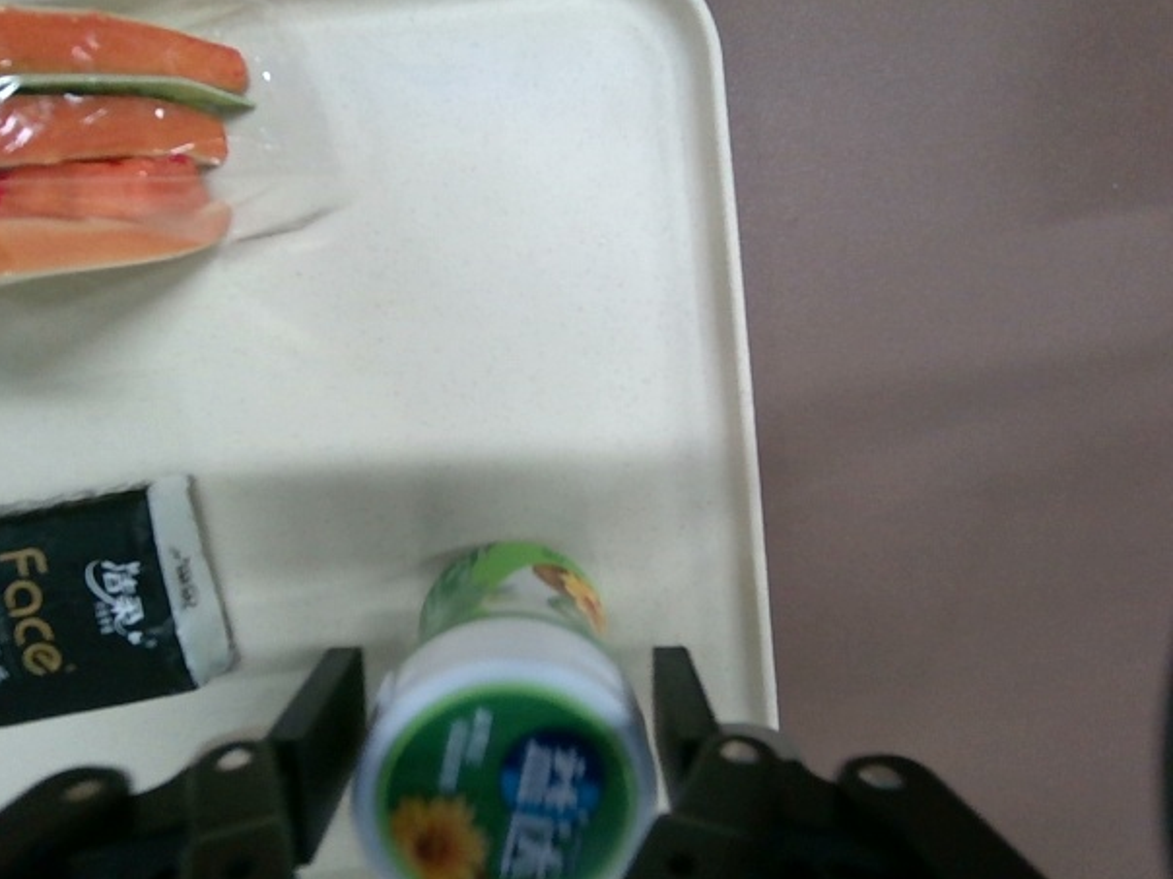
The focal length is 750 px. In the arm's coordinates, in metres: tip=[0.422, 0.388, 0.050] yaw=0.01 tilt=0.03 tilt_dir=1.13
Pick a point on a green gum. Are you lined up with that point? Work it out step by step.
Green gum: pixel (505, 746)
Where the gripper would land: (513, 673)
Error right in the image ≈ 0.001 m
Error up in the image ≈ -0.001 m
Image right, in the arm's axes = (cos(yaw), sin(yaw)) = (cos(0.01), sin(0.01)) = (1.000, 0.010)
Image up, in the arm's axes = (-sin(yaw), cos(yaw)) = (-0.010, 1.000)
Move = error right × image right + error up × image up = 0.001 × (1.000, 0.010) + (-0.001) × (-0.010, 1.000) = (0.001, -0.001) m
Target = tip + move = (0.422, 0.388) + (0.001, -0.001) = (0.423, 0.387) m
Length of the move = √(0.001² + (-0.001)²) = 0.001 m
Lined up (within 0.02 m)? 0.001 < 0.02, so yes
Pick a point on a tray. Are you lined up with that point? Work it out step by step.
Tray: pixel (513, 317)
Where the gripper would land: (513, 673)
Error right in the image ≈ 0.000 m
Error up in the image ≈ 0.075 m
Image right, in the arm's axes = (cos(yaw), sin(yaw)) = (cos(0.01), sin(0.01)) = (1.000, 0.010)
Image up, in the arm's axes = (-sin(yaw), cos(yaw)) = (-0.010, 1.000)
Move = error right × image right + error up × image up = 0.000 × (1.000, 0.010) + 0.075 × (-0.010, 1.000) = (-0.001, 0.075) m
Target = tip + move = (0.422, 0.388) + (-0.001, 0.075) = (0.421, 0.463) m
Length of the move = √((-0.001)² + 0.075²) = 0.075 m
Lined up (within 0.02 m)? 0.075 ≥ 0.02, so no
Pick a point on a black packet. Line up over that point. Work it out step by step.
Black packet: pixel (68, 608)
Where the gripper would land: (513, 673)
Error right in the image ≈ -0.107 m
Error up in the image ≈ 0.007 m
Image right, in the arm's axes = (cos(yaw), sin(yaw)) = (cos(0.01), sin(0.01)) = (1.000, 0.010)
Image up, in the arm's axes = (-sin(yaw), cos(yaw)) = (-0.010, 1.000)
Move = error right × image right + error up × image up = -0.107 × (1.000, 0.010) + 0.007 × (-0.010, 1.000) = (-0.107, 0.006) m
Target = tip + move = (0.422, 0.388) + (-0.107, 0.006) = (0.315, 0.394) m
Length of the move = √((-0.107)² + 0.006²) = 0.107 m
Lined up already (within 0.02 m)? 0.107 ≥ 0.02, so no
